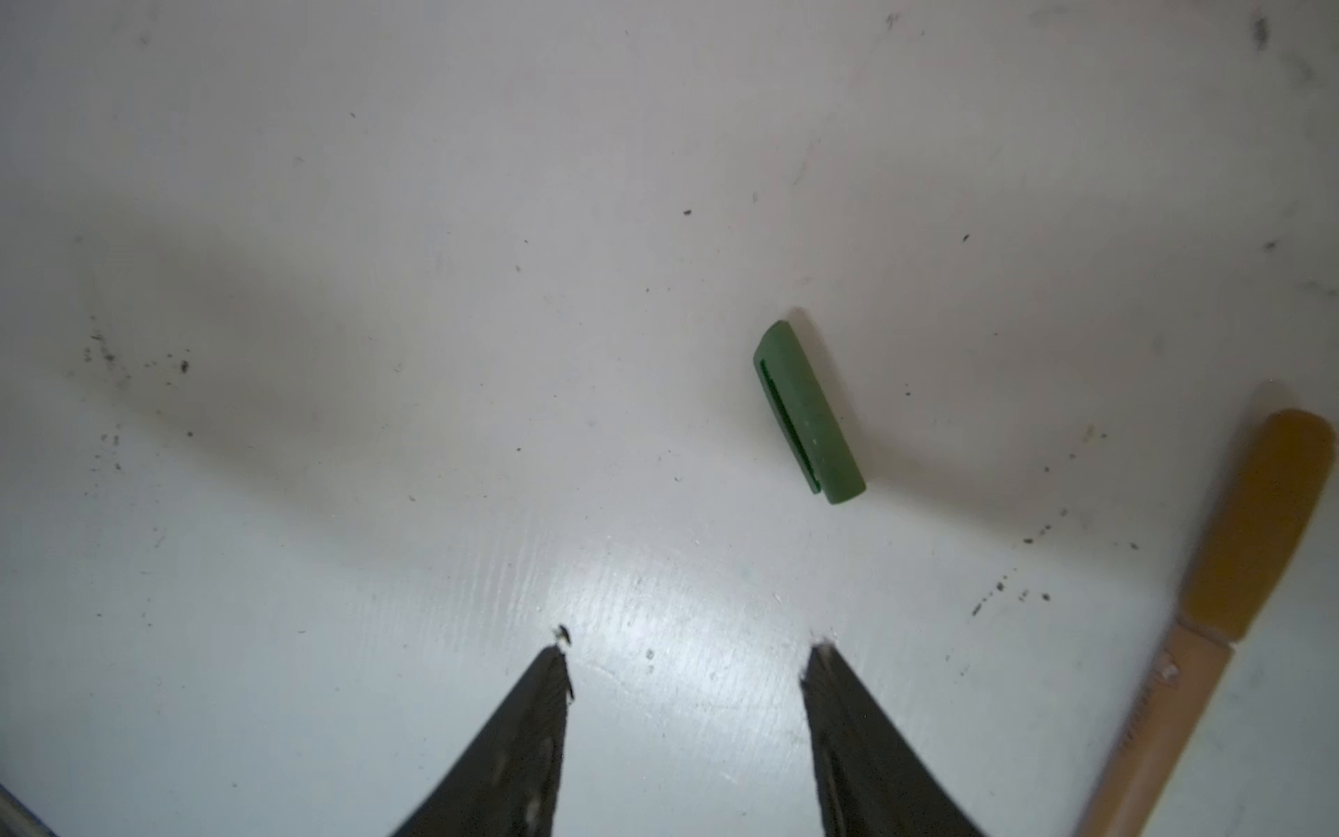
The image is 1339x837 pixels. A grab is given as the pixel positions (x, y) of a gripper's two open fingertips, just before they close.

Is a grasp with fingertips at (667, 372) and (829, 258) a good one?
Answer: No

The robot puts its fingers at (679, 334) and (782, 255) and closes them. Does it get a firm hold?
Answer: No

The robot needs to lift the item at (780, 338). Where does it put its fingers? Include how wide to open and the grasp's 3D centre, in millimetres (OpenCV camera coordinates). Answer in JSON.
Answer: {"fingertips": [[750, 440], [858, 386]], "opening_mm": 40, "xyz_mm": [40, 3, 160]}

